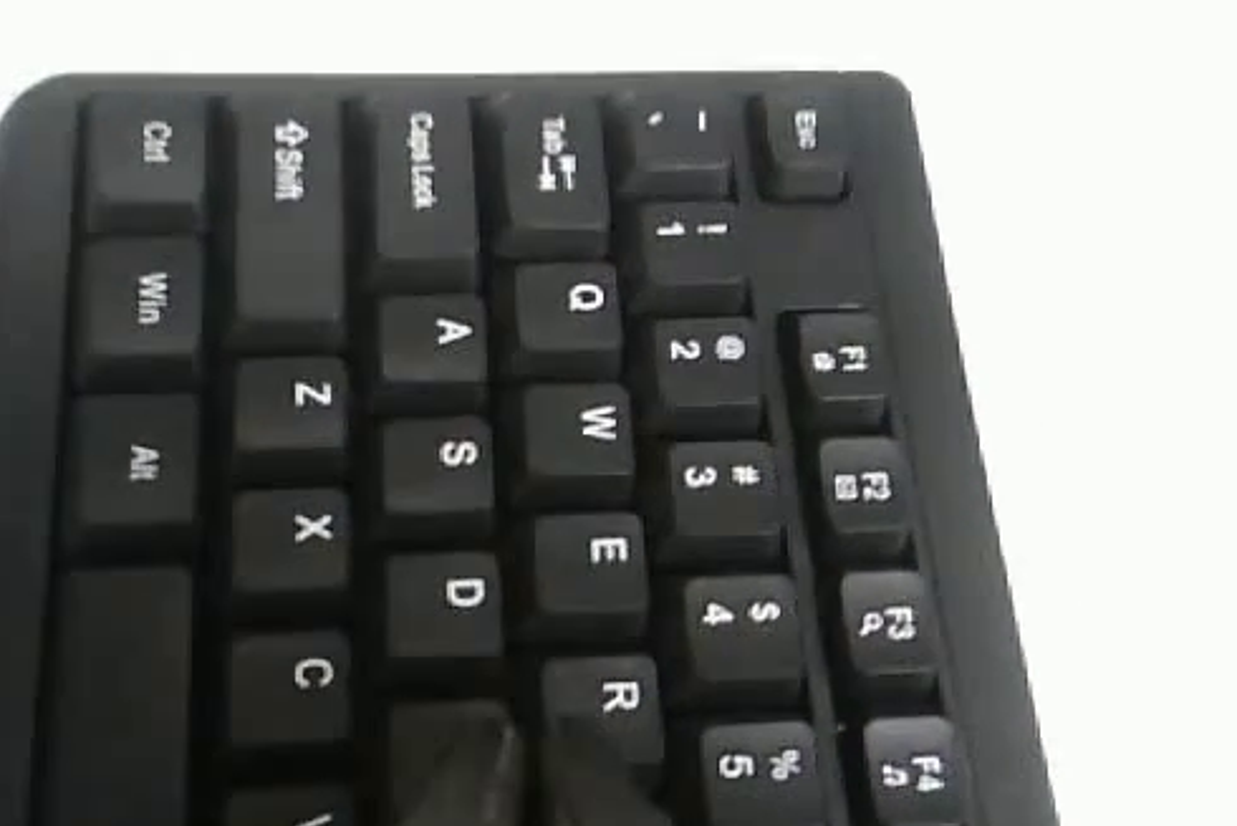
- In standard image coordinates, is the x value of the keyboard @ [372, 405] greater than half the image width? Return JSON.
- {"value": "no"}
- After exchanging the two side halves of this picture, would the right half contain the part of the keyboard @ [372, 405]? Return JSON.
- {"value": "yes"}
